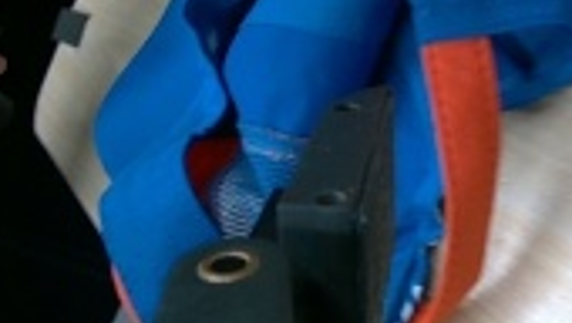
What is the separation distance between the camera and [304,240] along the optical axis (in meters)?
0.077

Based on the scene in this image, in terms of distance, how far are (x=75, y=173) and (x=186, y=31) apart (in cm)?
13.6

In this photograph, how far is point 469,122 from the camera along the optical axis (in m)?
0.151

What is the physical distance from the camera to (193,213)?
0.220 m

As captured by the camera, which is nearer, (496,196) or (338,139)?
(338,139)

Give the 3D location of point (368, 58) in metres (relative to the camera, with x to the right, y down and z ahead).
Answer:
(0.022, -0.028, 0.196)

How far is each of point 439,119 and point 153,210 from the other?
102mm

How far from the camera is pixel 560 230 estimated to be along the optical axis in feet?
0.513

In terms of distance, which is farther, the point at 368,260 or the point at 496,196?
the point at 496,196

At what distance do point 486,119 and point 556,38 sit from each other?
0.083 ft

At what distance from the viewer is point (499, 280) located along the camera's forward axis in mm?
168

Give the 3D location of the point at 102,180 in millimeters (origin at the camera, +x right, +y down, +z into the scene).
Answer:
(-83, 8, 372)

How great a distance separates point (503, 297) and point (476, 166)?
0.115 ft

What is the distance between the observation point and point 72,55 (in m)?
0.450

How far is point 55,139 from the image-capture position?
43.9cm

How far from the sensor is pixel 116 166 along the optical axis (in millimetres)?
265

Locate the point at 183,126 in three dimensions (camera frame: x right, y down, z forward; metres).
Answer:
(-0.031, -0.012, 0.247)

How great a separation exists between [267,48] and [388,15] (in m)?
0.035

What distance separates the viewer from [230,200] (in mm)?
223

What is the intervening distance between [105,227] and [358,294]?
6.44 inches
